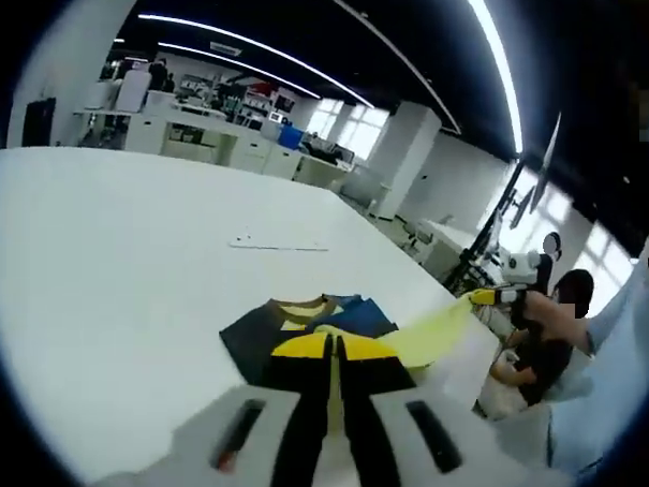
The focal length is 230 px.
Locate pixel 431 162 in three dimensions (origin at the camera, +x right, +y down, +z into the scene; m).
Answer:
(2.403, -1.818, 4.430)

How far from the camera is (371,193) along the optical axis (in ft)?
9.659

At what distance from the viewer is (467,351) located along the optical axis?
469 mm

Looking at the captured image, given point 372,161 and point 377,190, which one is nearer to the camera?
point 377,190

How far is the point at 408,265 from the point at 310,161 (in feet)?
7.415

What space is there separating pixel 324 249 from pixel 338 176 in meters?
2.577

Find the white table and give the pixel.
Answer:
(108, 288)

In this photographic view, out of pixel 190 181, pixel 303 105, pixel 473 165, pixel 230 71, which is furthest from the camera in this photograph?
pixel 303 105

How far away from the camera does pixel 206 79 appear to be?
13.738 ft

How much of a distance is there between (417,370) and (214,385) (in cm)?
36.3

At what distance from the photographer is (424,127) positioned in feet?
11.854

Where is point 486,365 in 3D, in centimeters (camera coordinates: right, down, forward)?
(44.6, 34.4, 43.7)

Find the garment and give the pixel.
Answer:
(311, 327)

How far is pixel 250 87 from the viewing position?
16.056 ft

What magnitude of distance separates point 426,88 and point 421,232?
249.4cm

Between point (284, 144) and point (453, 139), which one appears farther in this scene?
point (453, 139)

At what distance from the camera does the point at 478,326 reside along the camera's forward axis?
2.026 ft

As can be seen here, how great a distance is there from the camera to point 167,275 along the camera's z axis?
32.7 cm

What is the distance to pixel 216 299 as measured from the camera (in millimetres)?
338
